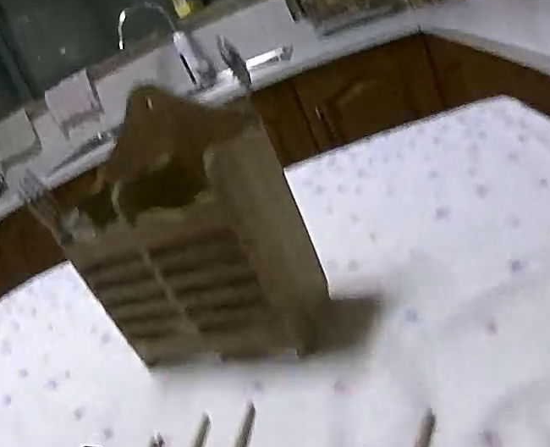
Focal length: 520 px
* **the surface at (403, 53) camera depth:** 125.1 cm.
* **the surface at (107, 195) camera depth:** 37.2 cm.
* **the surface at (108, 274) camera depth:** 33.6 cm.
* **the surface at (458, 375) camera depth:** 24.3 cm.
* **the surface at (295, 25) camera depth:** 172.7 cm.
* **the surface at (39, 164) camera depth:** 196.1 cm.
